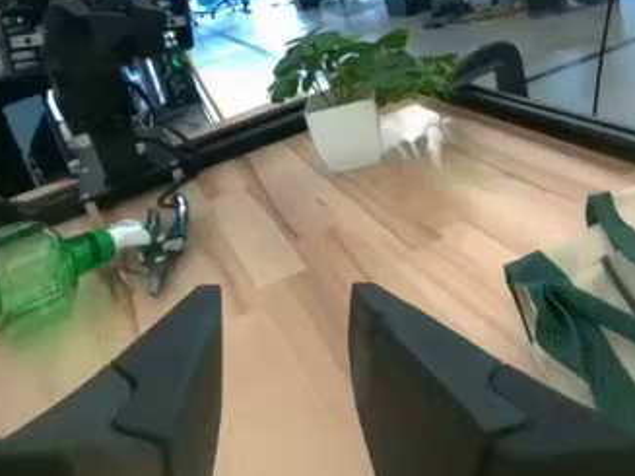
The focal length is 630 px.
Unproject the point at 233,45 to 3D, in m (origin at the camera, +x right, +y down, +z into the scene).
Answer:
(-0.624, -1.425, 4.560)

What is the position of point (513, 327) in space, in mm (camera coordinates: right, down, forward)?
(107, 49, 372)

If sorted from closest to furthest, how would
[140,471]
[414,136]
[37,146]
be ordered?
[140,471], [414,136], [37,146]

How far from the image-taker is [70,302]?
493 mm

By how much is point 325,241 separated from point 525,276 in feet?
0.69

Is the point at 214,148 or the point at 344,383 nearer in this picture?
the point at 344,383

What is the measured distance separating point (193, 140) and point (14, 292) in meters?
0.36

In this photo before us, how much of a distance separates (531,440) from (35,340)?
0.49m

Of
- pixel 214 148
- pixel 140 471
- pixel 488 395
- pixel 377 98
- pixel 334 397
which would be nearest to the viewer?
pixel 140 471

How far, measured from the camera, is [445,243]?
0.47m

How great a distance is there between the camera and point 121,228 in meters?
0.56

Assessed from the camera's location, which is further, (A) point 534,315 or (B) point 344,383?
(B) point 344,383

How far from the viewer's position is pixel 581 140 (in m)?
0.55

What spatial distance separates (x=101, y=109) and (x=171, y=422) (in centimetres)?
66.9

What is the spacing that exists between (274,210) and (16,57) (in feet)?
0.87

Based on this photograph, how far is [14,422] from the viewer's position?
399mm

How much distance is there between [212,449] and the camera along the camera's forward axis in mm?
88

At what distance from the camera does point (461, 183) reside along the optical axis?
0.54 m

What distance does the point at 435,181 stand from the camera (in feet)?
1.84

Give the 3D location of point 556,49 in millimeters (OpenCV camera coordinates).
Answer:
(1273, -1022, 3538)

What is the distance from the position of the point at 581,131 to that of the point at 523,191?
88mm

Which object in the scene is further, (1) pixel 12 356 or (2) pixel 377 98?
(2) pixel 377 98

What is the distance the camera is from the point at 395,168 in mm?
606
